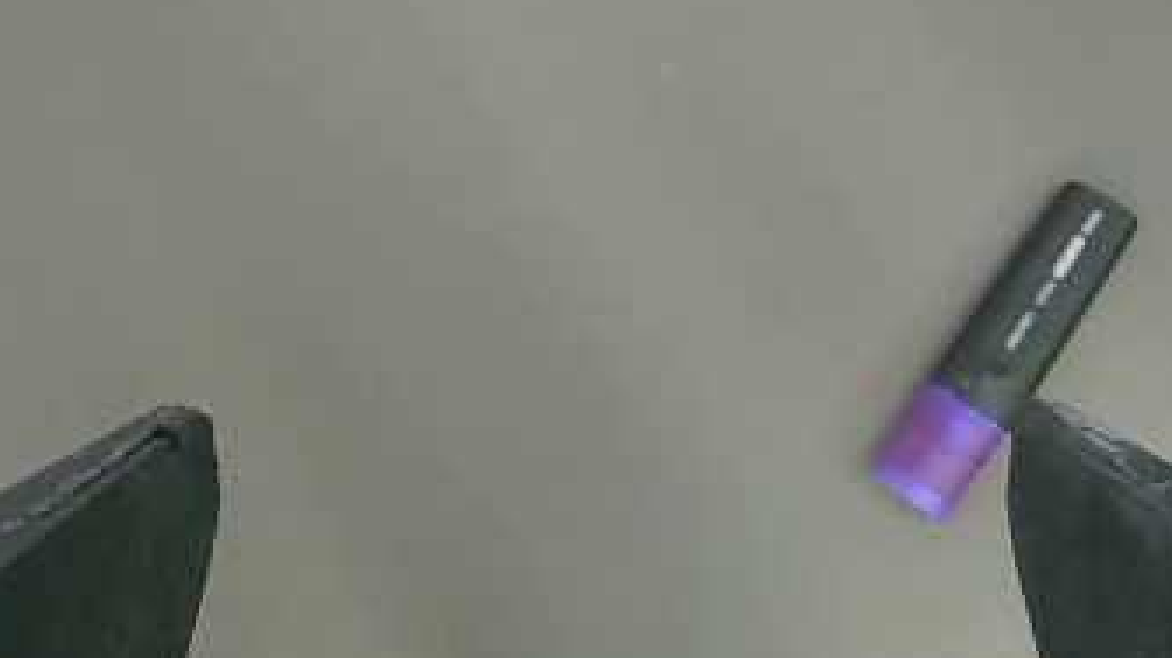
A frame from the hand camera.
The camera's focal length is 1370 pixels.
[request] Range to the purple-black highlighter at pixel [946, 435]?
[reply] Roughly 15.4 in from the viewpoint.
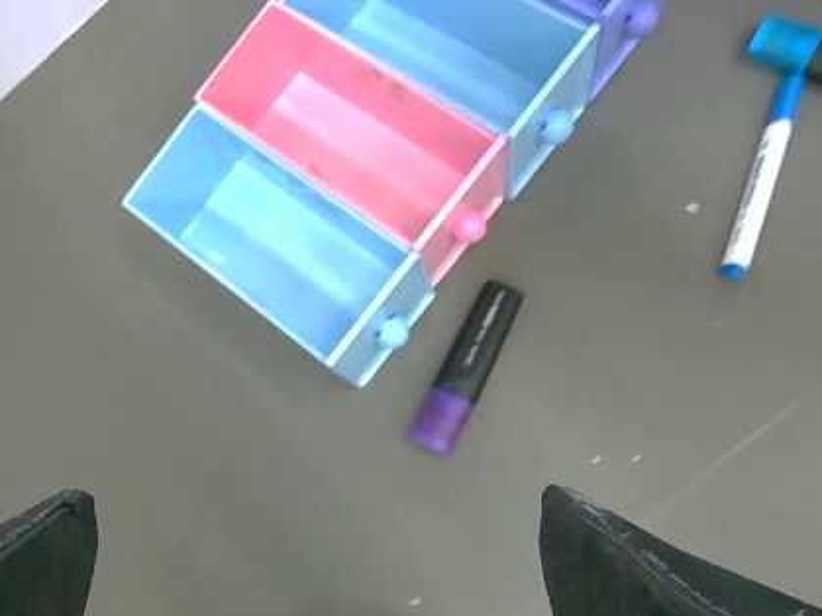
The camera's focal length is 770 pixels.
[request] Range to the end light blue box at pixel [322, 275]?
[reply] Roughly 19.1 in from the viewpoint.
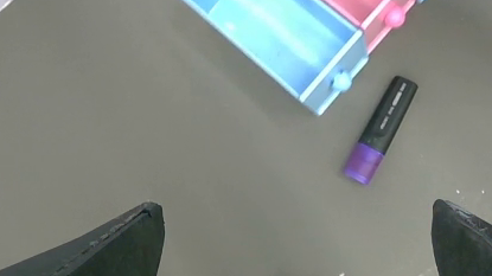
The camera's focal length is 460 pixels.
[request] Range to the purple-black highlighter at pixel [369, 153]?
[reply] Roughly 16.6 in from the viewpoint.
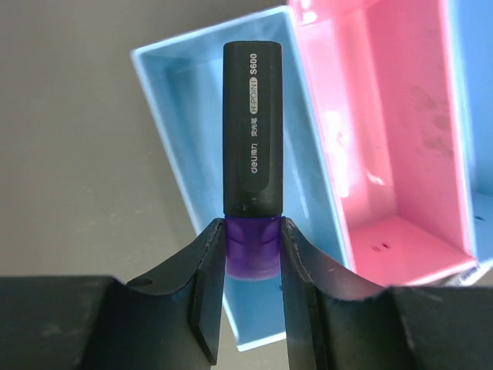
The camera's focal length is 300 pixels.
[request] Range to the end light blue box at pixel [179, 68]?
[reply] Roughly 7.7 in from the viewpoint.
